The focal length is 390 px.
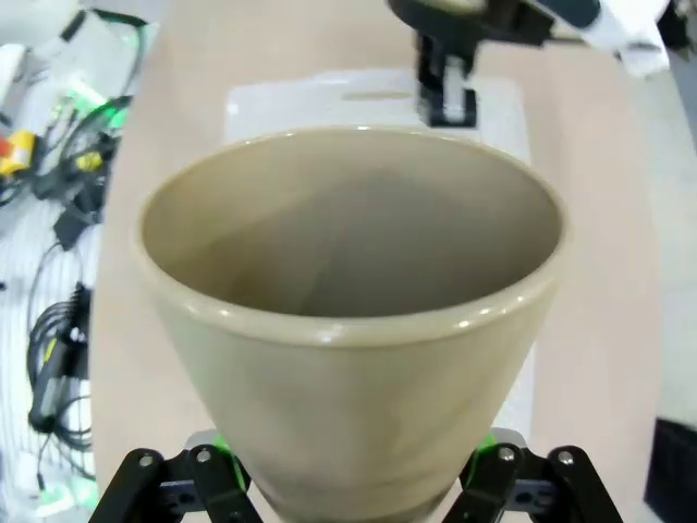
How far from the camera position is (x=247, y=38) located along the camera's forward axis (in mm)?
397

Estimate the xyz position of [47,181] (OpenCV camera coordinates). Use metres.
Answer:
(-0.515, -0.163, 0.522)

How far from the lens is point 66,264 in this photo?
21.10 inches

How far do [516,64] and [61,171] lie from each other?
2.231 ft

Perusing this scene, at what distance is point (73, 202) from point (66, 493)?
481 millimetres

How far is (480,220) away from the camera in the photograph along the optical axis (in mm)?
99

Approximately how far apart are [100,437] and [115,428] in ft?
0.092

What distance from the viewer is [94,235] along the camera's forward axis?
535 millimetres

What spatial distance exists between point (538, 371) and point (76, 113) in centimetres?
76.3

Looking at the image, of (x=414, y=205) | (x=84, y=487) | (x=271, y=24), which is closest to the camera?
(x=414, y=205)

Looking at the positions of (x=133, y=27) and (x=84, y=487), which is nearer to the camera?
(x=84, y=487)

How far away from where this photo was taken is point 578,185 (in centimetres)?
33.6

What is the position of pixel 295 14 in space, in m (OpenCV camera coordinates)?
(-0.064, -0.312, 0.397)

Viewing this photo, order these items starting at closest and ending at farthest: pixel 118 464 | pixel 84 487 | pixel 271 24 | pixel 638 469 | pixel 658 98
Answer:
pixel 638 469
pixel 118 464
pixel 271 24
pixel 84 487
pixel 658 98

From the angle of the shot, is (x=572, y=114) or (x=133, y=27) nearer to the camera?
(x=572, y=114)

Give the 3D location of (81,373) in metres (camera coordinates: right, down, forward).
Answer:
(-0.418, 0.149, 0.506)

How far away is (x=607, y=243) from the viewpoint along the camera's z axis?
0.325m

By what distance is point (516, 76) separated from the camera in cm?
35.8

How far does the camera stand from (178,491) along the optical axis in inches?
3.37

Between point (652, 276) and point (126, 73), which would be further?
point (126, 73)

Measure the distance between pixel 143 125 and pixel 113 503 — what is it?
0.435 m

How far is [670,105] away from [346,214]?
1848mm

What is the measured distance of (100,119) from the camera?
0.539 meters
